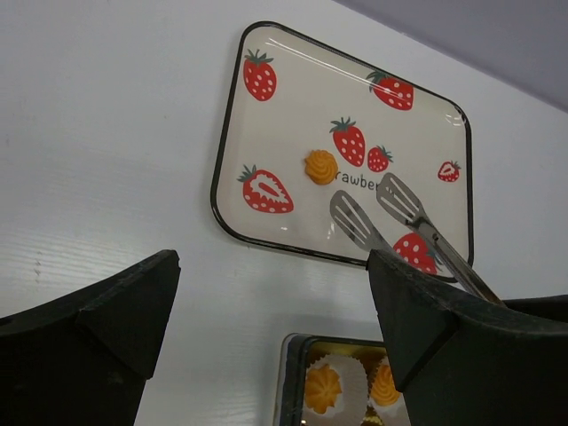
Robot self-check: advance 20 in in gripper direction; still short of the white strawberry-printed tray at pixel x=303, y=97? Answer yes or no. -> no
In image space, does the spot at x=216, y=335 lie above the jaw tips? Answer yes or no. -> No.
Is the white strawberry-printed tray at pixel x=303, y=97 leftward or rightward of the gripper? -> It's right for the white strawberry-printed tray at pixel x=303, y=97.
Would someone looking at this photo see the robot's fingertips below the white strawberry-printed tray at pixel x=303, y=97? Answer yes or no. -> Yes.
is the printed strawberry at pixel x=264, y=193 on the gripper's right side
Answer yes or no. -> no
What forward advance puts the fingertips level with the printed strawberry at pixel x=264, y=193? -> 17.3 cm forward.
